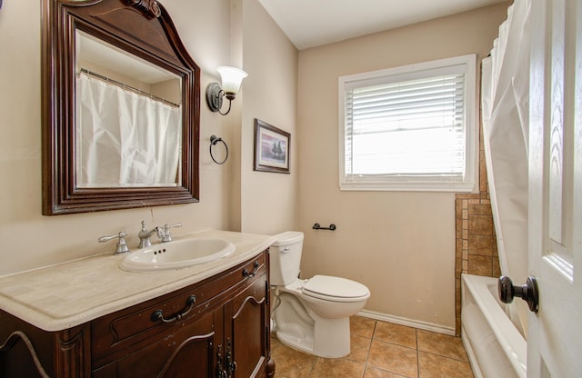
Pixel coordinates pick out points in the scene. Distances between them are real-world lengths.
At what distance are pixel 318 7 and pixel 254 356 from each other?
2285 mm

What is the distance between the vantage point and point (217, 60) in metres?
1.69

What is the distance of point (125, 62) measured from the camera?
1.15 meters

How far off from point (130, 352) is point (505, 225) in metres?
1.84

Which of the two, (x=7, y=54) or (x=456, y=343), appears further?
(x=456, y=343)

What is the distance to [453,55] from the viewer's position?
6.57ft

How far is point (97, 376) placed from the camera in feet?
2.06

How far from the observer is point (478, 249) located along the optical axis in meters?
1.95

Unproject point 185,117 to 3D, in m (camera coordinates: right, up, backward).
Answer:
(-0.58, 0.39, -1.43)

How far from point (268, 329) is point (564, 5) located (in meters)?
1.56

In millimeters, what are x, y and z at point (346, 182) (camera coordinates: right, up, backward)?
(491, 61, -2334)

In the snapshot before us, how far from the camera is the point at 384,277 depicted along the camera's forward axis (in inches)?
87.2

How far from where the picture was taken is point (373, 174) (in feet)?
7.39

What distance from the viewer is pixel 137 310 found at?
2.31 feet

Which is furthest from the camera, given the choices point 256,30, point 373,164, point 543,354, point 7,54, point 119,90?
point 373,164

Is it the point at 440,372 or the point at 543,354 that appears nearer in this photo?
the point at 543,354

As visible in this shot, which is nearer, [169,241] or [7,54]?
[7,54]

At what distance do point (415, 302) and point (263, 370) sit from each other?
4.53 ft

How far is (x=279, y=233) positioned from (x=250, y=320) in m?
1.00

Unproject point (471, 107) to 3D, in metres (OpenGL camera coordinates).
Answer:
(1.34, 0.60, -1.94)

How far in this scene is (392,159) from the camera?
2.19 meters

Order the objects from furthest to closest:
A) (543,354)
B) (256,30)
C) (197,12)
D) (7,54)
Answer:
(256,30) → (197,12) → (7,54) → (543,354)

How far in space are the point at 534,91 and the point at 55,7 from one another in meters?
1.49
